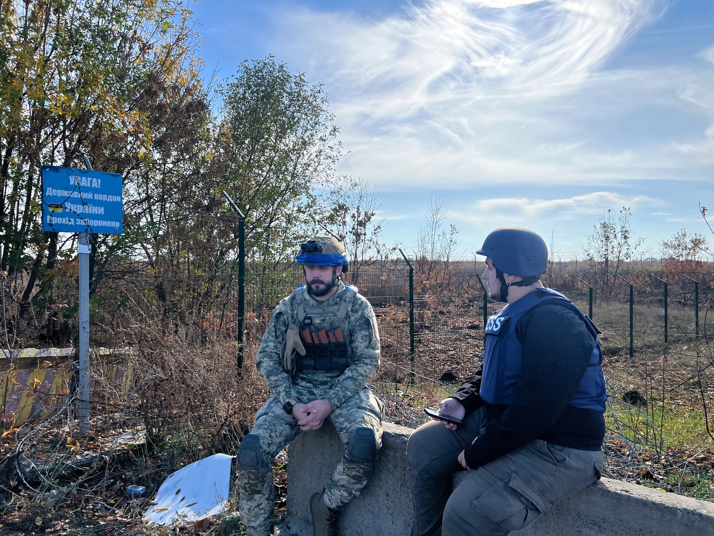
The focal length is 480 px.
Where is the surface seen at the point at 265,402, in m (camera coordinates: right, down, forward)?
(-0.65, 0.95, 3.37)

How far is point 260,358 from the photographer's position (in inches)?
119

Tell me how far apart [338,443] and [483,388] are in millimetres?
1138

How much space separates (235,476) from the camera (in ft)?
11.6

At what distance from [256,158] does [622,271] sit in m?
18.5

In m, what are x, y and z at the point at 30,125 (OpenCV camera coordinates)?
(-3.80, -1.66, 5.56)

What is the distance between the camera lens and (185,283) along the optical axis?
18.6 ft

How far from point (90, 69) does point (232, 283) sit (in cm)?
304

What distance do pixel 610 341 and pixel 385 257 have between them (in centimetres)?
584

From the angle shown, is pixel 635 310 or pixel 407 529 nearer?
pixel 407 529

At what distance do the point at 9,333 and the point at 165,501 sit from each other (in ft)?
9.44

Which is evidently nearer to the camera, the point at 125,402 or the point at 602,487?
the point at 602,487

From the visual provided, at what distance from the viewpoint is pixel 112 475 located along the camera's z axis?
11.7ft

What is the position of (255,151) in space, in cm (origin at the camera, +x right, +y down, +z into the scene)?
(-239, -274, 1125)

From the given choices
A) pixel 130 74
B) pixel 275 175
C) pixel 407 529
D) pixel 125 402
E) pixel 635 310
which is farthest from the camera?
pixel 635 310

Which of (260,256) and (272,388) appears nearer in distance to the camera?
(272,388)

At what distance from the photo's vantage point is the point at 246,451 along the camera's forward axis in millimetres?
2580

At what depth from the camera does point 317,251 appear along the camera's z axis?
3.05m

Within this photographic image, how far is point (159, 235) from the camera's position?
641 cm

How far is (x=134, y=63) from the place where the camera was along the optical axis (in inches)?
284

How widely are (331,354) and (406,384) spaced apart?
11.5 feet

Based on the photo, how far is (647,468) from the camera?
2852mm

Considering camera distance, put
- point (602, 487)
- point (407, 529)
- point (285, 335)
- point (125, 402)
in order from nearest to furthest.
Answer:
point (602, 487) → point (407, 529) → point (285, 335) → point (125, 402)
